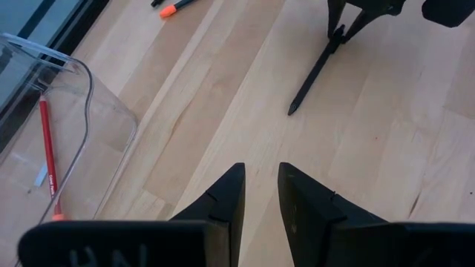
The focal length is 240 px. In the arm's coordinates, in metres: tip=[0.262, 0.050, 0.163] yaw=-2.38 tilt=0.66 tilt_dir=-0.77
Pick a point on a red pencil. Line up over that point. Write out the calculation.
Red pencil: pixel (47, 141)
Where the gripper would land: (254, 198)
Gap right in the picture ≈ -0.262 m
Gap up in the picture ≈ 0.070 m
Picture right, in the arm's axes = (cos(yaw), sin(yaw)) = (cos(-2.38), sin(-2.38)) = (-0.724, -0.690)
Picture up, in the arm's axes = (-sin(yaw), cos(yaw)) = (0.690, -0.724)
Move = gap right × picture right + gap up × picture up = -0.262 × (-0.724, -0.690) + 0.070 × (0.690, -0.724) = (0.238, 0.130) m
New position = tip + move = (0.262, 0.050) + (0.238, 0.130) = (0.500, 0.180) m
Distance to move = √(0.238² + 0.130²) = 0.271 m
Lined up before the move (within 0.02 m)? 0.271 ≥ 0.02, so no
